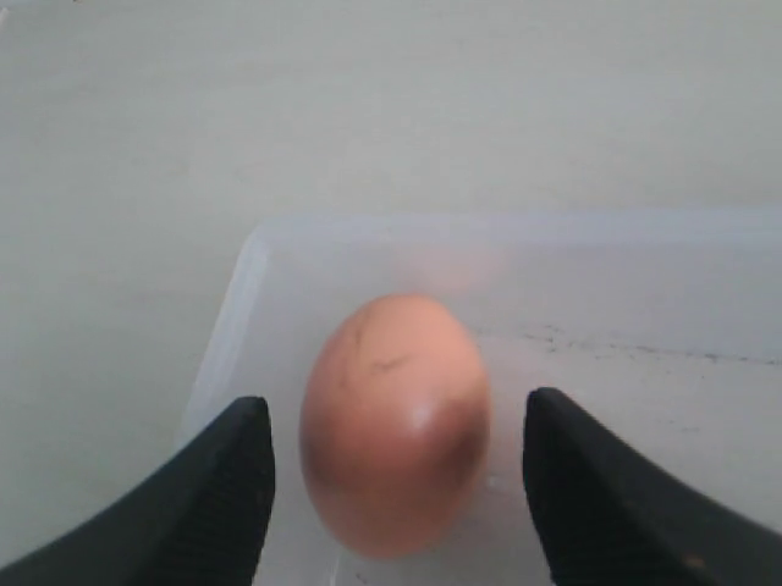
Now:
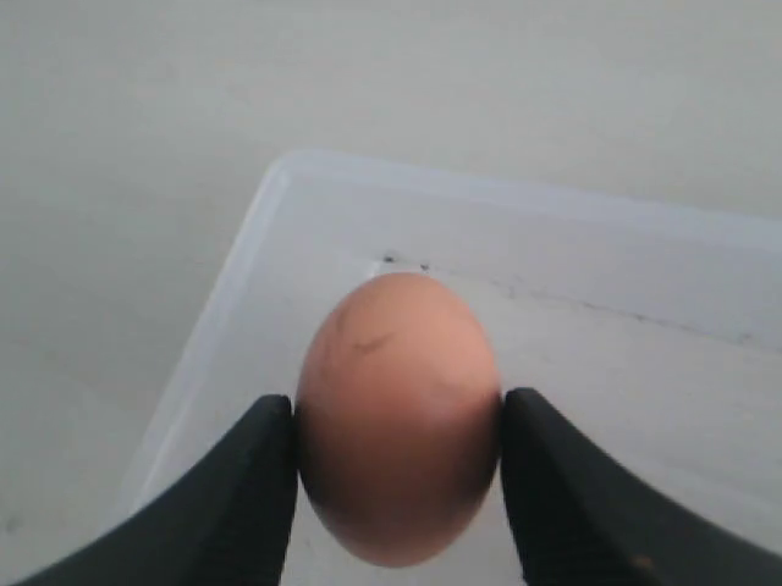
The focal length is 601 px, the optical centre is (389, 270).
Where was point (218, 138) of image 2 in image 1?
[222, 232]
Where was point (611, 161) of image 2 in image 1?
[628, 176]
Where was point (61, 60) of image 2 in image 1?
[84, 187]
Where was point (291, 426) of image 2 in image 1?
on the gripper
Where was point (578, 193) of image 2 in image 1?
[596, 218]
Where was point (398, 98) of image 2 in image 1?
[391, 156]
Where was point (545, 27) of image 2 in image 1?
[531, 51]
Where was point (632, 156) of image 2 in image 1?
[651, 166]
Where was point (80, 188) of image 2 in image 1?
[102, 306]
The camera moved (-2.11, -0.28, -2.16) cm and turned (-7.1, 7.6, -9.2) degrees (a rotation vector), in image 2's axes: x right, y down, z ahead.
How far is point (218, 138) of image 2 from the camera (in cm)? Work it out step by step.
Same point in image 1: (222, 232)
Lens distortion: small
Without the rotation = (222, 232) rotated by (7.1, -7.6, 9.2) degrees = (144, 118)
Shift in x = 144 - 218 = -74 px
Pixels from centre = 144 - 389 = -245 px
Depth = (focal length * move right - pixels from centre * move ahead) / shift = (601 * (-2.11) - (-245) * (-2.16)) / (-74) = (-1268.11 - 529.2) / (-74) = -1797.31 / (-74) = 24.3 cm
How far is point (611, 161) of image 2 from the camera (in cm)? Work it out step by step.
Same point in image 1: (628, 176)
Lens distortion: small
Without the rotation = (628, 176) rotated by (7.1, -7.6, 9.2) degrees = (562, 137)
Shift in x = 562 - 611 = -49 px
Pixels from centre = 562 - 389 = 173 px
Depth = (focal length * move right - pixels from centre * move ahead) / shift = (601 * (-2.11) - 173 * (-2.16)) / (-49) = (-1268.11 - (-373.68)) / (-49) = -894.43 / (-49) = 18.3 cm
